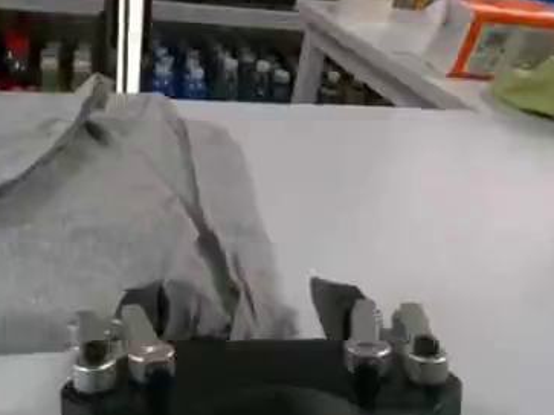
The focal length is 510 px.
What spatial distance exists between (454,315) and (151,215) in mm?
164

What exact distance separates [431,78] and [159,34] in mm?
851

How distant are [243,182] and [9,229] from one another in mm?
142

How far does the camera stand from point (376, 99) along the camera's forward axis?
4.477 feet

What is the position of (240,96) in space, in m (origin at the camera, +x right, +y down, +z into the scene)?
(-0.094, -0.277, 1.253)

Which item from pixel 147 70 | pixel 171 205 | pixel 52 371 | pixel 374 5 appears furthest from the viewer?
pixel 147 70

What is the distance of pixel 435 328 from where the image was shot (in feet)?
0.809

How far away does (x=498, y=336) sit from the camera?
25.0 cm

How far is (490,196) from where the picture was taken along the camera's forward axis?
38.3cm

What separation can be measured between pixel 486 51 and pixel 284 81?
0.656 m

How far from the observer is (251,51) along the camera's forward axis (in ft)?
4.315

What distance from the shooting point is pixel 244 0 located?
114.6cm

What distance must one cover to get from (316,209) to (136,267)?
0.124m

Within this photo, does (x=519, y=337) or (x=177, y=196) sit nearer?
(x=519, y=337)

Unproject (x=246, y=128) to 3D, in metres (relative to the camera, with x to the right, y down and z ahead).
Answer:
(-0.025, -0.063, 0.402)

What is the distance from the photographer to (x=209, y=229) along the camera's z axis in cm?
27.5

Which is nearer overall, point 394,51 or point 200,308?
point 200,308

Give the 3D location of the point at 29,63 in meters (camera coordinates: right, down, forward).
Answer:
(-0.548, -0.319, 1.060)

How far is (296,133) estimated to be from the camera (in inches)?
16.30

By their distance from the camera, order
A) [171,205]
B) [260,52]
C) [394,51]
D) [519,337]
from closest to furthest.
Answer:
[519,337]
[171,205]
[394,51]
[260,52]

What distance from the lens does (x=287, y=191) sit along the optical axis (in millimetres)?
329

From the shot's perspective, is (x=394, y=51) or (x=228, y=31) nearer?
(x=394, y=51)

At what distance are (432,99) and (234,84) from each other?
26.47 inches
